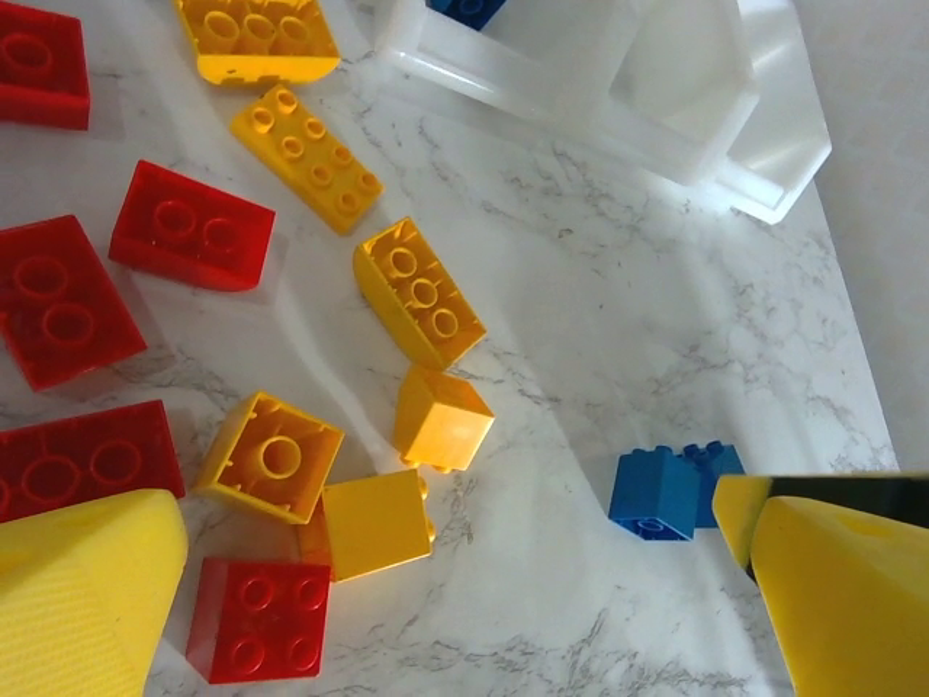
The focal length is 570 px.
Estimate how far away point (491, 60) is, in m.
0.288
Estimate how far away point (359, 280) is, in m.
0.249
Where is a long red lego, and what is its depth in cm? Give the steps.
Position in the image: (185, 231)
Edges: (178, 279), (211, 187)
Span in pixels = sqrt((211 - 178)^2 + (279 - 187)^2) = 98 px
True span ≈ 3.5 cm
Distance = focal length * true span / span in pixels = 570 * 3.5 / 98 = 20.4 cm
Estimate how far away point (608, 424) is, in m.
0.326
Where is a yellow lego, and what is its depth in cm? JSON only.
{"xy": [282, 134], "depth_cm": 24.1}
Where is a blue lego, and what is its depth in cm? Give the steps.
Position in the image: (656, 490)
Edges: (614, 486), (697, 500)
Span in pixels = sqrt((697 - 614)^2 + (500 - 486)^2) = 84 px
True span ≈ 4.3 cm
Distance = focal length * true span / span in pixels = 570 * 4.3 / 84 = 29.2 cm
